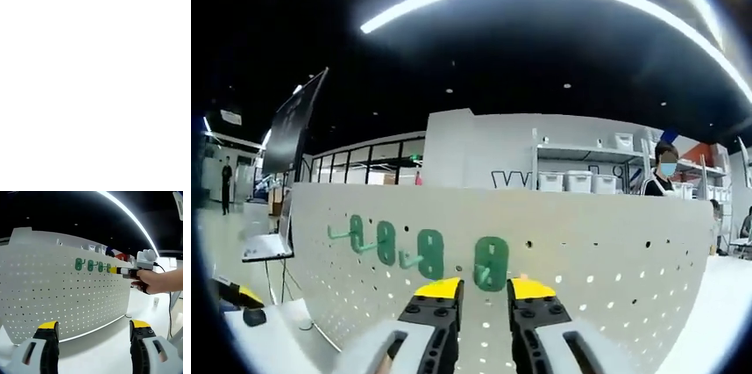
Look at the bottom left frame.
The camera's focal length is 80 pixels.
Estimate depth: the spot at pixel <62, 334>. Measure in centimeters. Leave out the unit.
26.3

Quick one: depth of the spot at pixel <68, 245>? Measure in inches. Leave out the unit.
105.5

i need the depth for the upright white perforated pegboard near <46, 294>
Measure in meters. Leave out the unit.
0.224

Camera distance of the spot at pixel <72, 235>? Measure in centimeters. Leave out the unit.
270.9

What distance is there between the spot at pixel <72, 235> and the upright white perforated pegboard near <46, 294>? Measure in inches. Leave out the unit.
125.6

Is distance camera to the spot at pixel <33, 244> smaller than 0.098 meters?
no

